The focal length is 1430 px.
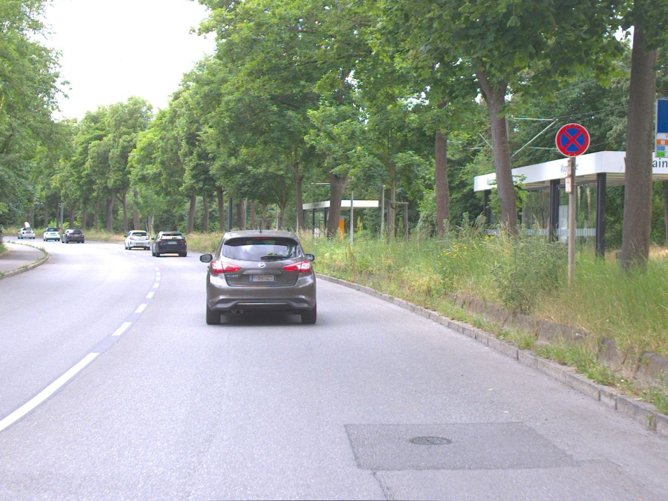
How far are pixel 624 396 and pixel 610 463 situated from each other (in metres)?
2.78

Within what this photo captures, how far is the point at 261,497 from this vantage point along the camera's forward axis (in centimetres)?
841

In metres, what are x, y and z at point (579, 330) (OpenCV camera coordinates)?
(2.91, 0.94, 16.98)

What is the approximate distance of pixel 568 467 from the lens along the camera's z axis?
9589 mm

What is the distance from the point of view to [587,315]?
1654 centimetres

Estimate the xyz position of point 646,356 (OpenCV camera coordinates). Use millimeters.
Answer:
(2876, 964, 13185)

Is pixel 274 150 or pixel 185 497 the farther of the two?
pixel 274 150

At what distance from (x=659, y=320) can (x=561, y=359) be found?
227 centimetres

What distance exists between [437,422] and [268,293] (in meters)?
10.1

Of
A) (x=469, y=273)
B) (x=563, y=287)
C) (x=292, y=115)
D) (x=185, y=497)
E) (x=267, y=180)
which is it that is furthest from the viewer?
(x=267, y=180)

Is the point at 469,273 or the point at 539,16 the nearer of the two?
the point at 539,16

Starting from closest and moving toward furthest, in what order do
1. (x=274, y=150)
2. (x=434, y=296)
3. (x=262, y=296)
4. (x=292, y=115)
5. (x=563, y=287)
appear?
(x=563, y=287) → (x=262, y=296) → (x=434, y=296) → (x=292, y=115) → (x=274, y=150)

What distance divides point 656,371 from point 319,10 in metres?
22.3

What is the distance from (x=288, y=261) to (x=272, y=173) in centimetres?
5009

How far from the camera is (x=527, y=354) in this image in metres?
16.8

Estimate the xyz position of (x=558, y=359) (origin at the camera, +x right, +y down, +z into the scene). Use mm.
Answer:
(2444, 1175, 15591)

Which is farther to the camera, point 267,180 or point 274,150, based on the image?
point 267,180

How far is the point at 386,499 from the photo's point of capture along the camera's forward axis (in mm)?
8369

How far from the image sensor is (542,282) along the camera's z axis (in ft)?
62.9

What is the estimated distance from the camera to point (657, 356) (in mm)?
13157

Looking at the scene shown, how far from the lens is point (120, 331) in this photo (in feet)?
72.1

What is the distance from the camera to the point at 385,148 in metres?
44.6

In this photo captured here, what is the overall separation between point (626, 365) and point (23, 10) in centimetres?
3114
